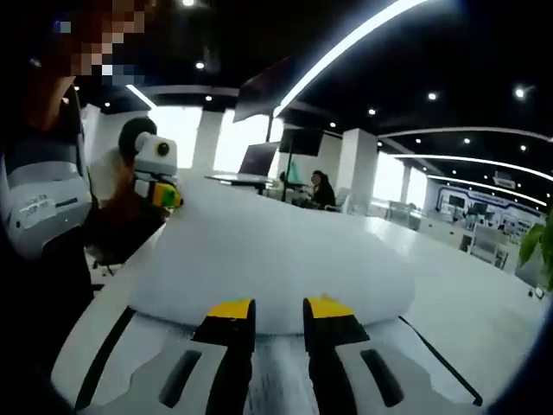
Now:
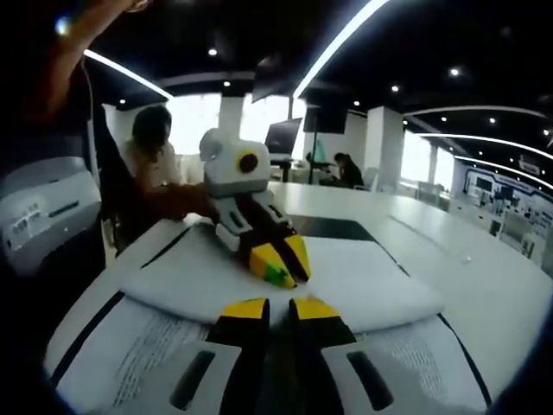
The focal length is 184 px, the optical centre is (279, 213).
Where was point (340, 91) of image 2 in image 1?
[318, 112]
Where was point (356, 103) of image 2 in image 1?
[332, 124]
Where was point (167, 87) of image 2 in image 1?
[151, 96]
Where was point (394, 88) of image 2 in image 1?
[371, 111]
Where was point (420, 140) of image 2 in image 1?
[394, 161]
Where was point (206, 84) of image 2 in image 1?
[188, 96]
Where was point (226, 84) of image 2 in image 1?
[208, 98]
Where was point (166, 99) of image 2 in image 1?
[149, 108]
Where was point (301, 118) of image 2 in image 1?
[279, 141]
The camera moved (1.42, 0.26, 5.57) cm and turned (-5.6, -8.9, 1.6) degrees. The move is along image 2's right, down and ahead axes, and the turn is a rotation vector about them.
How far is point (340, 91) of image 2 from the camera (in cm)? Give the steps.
Match in image 1: (318, 112)
Lens distortion: too large to triangulate
Depth ≈ 348.7 cm
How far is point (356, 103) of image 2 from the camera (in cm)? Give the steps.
Match in image 1: (332, 124)
Lens distortion: too large to triangulate
Depth ≈ 389.2 cm
